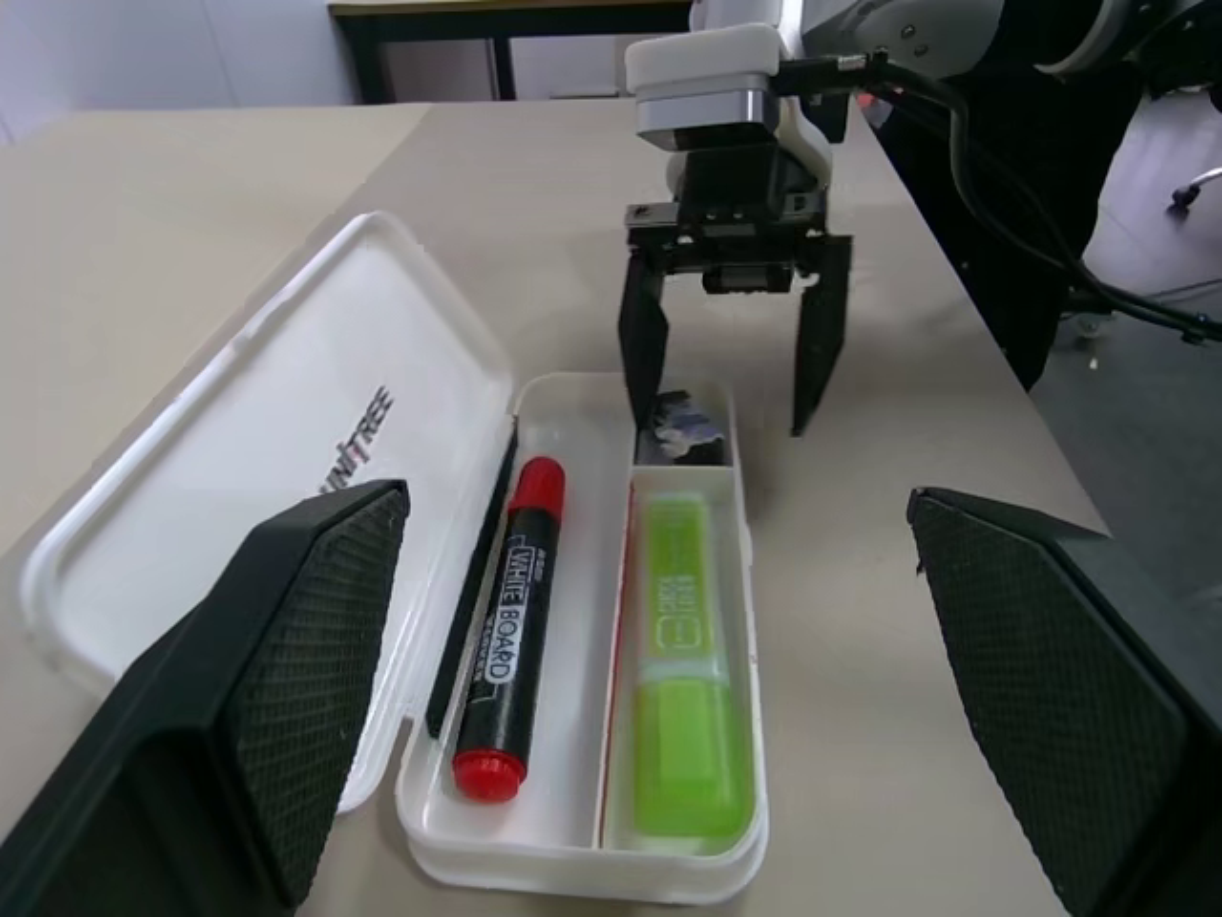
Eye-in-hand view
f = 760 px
Which sits further from the lens, the green highlighter near (690, 768) or the lid near (367, 373)? Answer in JSON. -> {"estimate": "lid"}
